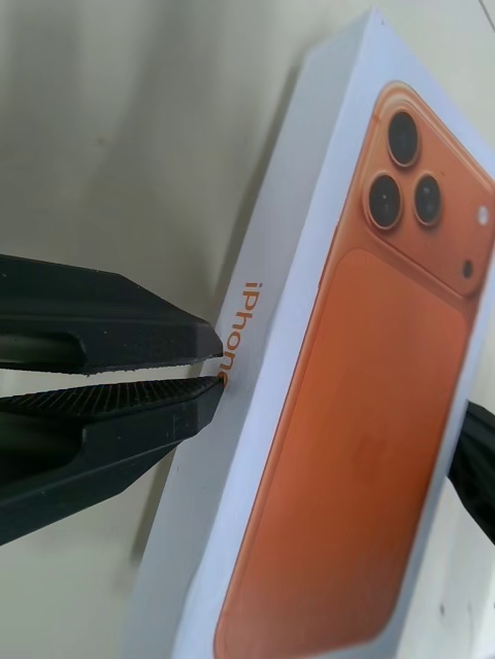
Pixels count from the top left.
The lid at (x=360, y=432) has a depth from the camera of eleven centimetres.
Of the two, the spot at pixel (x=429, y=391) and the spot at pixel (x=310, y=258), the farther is the spot at pixel (x=429, y=391).
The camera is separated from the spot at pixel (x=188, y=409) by eight centimetres.
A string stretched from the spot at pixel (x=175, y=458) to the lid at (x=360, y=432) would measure five centimetres.
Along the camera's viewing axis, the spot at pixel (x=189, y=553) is nine centimetres out.
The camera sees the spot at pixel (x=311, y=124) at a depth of ten centimetres.
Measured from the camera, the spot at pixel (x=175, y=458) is ten centimetres away.
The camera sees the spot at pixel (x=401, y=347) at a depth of twelve centimetres.
